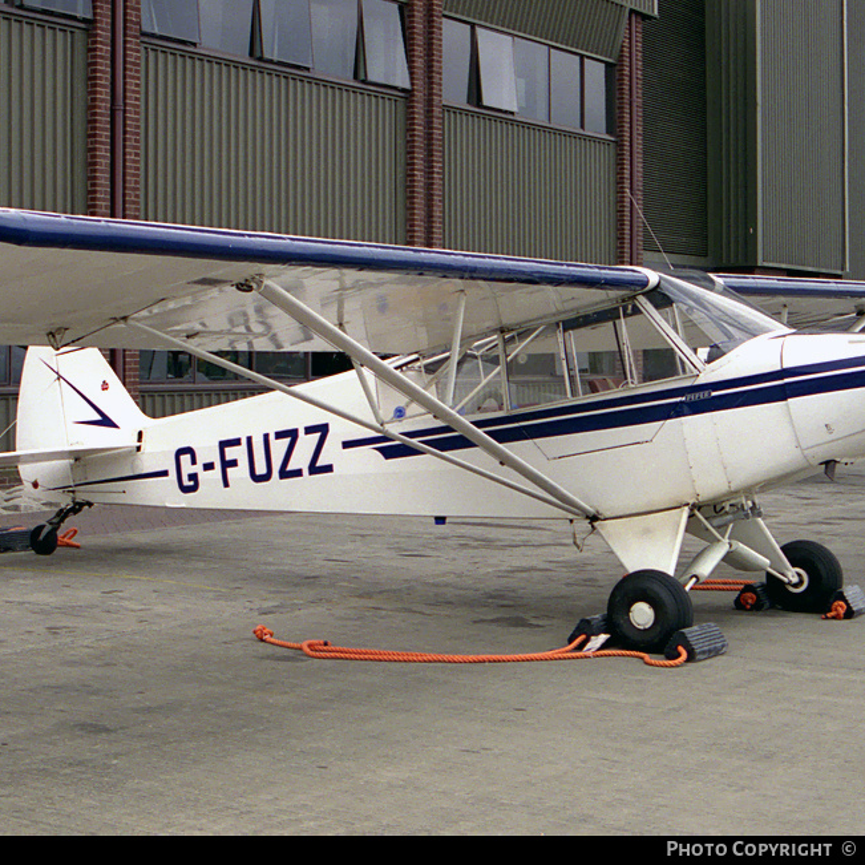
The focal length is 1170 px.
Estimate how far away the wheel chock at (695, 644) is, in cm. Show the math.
Opposite edges: (663, 654), (725, 637)
Physical span ≈ 37.1 cm
Span in the image = √((725 − 663)² + (654 − 637)²) = 64 px
Depth = focal length × physical span ÷ span in the image = 1170 × 37.1 ÷ 64 = 678.2 cm
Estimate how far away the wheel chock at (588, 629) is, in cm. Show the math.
Opposite edges: (567, 639), (608, 629)
Physical span ≈ 25.8 cm
Span in the image = √((608 − 567)² + (639 − 629)²) = 42 px
Depth = focal length × physical span ÷ span in the image = 1170 × 25.8 ÷ 42 = 718.7 cm
